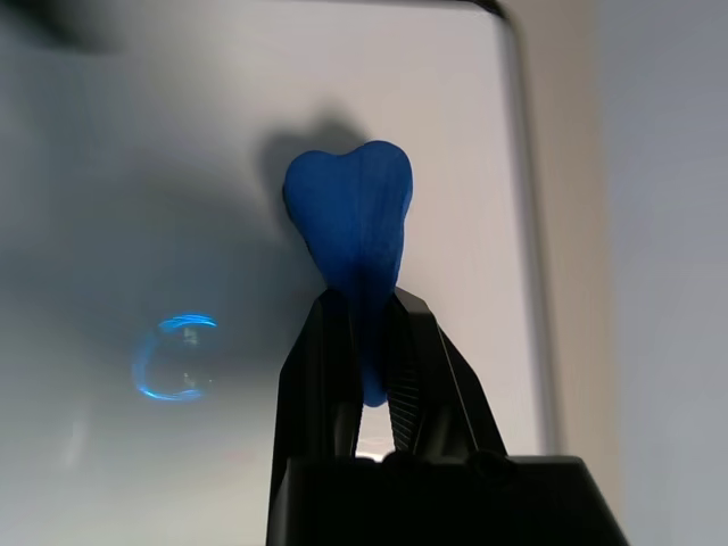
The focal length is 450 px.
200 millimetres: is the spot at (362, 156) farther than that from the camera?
Nope.
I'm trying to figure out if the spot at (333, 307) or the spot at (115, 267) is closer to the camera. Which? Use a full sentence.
Out of the spot at (333, 307) and the spot at (115, 267), closest to the camera is the spot at (333, 307).
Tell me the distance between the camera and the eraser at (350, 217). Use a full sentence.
From the lens, the eraser at (350, 217) is about 123 millimetres away.
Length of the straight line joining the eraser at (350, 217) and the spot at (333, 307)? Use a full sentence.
In the real scene, the eraser at (350, 217) and the spot at (333, 307) are separated by 27 millimetres, point to point.
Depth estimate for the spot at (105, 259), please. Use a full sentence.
The camera sees the spot at (105, 259) at a depth of 134 millimetres.
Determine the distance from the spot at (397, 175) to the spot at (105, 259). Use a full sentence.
distance from the spot at (397, 175) to the spot at (105, 259) is roughly 90 millimetres
